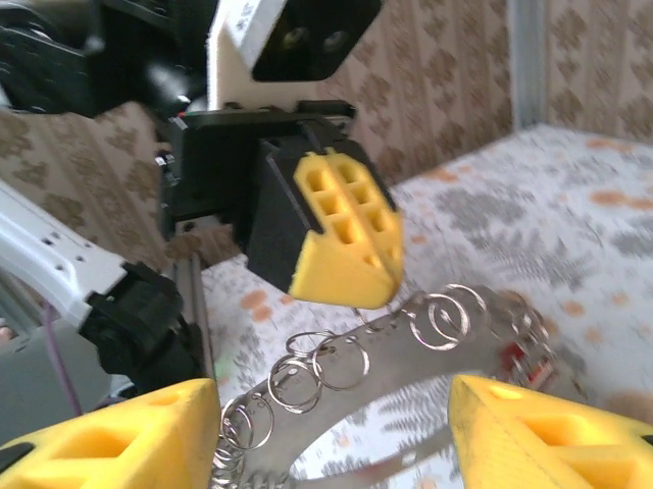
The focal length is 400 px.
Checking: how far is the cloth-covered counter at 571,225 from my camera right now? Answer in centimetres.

49.7

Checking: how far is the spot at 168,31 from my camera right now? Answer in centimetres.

18.9

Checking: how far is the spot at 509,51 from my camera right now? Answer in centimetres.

77.9

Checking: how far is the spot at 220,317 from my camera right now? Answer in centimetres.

54.7

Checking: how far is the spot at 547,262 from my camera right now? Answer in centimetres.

45.6

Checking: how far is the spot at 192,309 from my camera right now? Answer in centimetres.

57.6

